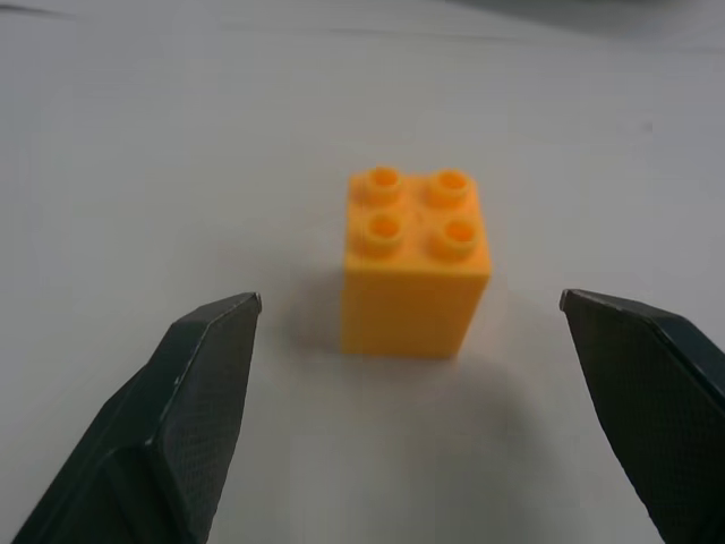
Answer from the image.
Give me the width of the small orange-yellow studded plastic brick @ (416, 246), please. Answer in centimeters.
roughly 3.1 cm
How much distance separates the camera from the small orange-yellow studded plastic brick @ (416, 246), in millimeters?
roughly 97 mm
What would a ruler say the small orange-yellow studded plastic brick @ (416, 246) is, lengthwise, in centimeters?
roughly 4.6 cm
